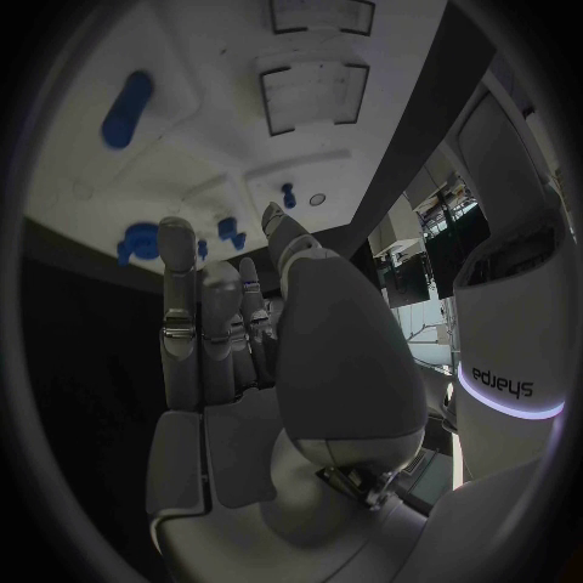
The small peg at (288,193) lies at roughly 160mm from the camera.
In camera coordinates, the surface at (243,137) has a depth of 107mm.
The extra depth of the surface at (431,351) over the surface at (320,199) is 2611mm.
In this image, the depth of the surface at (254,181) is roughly 147mm.
